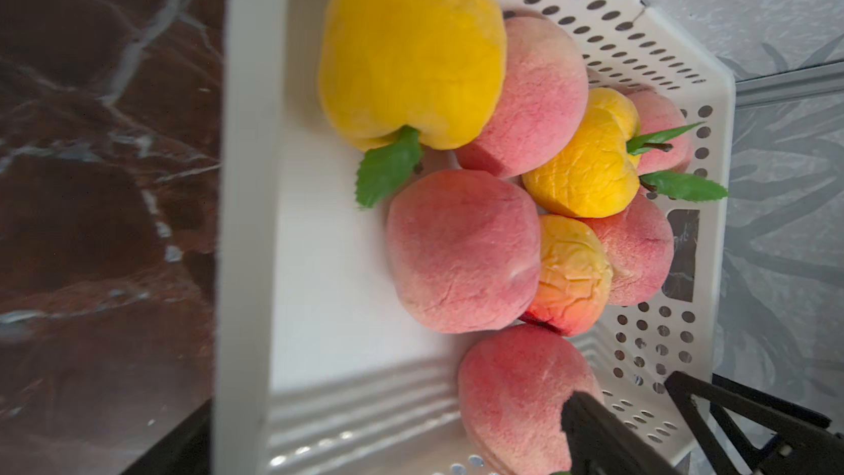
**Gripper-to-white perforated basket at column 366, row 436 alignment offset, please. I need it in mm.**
Approximately 18 millimeters to the left and 95 millimeters down.

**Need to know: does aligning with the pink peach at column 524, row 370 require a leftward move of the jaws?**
No.

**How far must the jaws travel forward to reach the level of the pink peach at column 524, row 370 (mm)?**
Approximately 66 millimeters.

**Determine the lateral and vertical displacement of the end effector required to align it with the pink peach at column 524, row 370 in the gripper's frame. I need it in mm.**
In the gripper's frame, pointing the fingers straight at the pink peach at column 524, row 370 calls for a shift of 67 millimeters to the right and 63 millimeters down.

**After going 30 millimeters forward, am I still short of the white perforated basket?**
Yes.

